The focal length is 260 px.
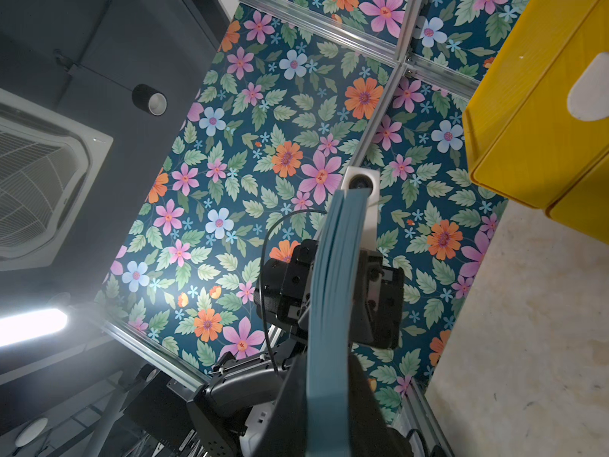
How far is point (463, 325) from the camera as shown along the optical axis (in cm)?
54.5

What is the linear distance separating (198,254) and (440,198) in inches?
28.00

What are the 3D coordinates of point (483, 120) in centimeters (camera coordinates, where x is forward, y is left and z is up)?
(26.7, -19.7, 11.0)

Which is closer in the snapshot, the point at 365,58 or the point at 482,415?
the point at 482,415

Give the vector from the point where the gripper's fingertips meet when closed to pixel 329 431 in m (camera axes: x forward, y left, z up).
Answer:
(-0.027, -0.001, -0.002)

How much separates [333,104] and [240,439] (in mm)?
734

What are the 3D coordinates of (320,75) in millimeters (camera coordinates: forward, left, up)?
(733, -49, 416)

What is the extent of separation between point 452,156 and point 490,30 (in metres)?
0.265

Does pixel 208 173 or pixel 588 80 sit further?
pixel 208 173

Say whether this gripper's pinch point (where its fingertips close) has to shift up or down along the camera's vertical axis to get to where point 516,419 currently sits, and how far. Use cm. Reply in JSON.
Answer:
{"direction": "down", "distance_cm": 19.3}

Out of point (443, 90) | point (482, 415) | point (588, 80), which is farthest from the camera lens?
point (443, 90)

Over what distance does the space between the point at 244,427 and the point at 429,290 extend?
20.61 inches

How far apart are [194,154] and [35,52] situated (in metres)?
1.730

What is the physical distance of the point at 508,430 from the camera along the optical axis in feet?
1.112

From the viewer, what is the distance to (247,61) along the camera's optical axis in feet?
2.539

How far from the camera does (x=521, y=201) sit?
0.746 ft

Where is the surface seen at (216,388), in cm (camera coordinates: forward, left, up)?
(39.8, 13.1, -22.4)

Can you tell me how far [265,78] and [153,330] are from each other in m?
0.786

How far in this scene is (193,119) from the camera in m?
0.801

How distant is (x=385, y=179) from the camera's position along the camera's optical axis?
70.4 cm

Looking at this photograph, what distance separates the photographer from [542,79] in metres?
0.173

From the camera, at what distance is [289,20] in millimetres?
734

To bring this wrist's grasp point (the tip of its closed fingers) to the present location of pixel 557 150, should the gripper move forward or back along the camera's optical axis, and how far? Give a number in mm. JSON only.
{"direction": "forward", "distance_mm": 96}

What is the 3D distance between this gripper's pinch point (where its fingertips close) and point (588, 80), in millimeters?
242

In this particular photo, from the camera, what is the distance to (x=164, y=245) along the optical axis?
0.807m

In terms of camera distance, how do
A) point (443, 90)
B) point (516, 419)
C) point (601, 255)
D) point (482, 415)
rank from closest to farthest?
point (601, 255), point (516, 419), point (482, 415), point (443, 90)

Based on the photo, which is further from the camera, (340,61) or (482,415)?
(340,61)
